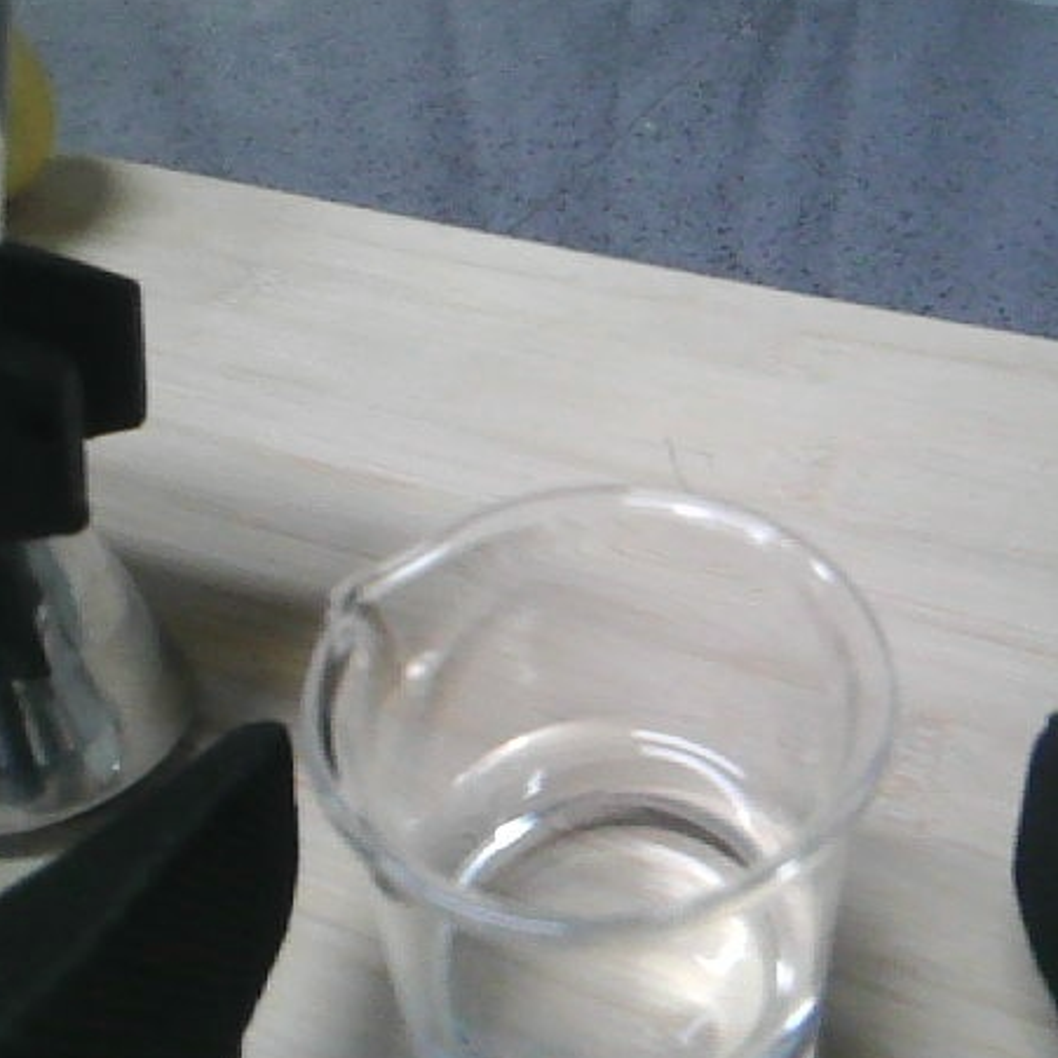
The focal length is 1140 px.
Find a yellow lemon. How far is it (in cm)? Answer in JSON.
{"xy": [29, 95], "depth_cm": 27.4}
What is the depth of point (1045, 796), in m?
0.102
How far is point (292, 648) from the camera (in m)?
0.177
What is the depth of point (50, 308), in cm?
14.0
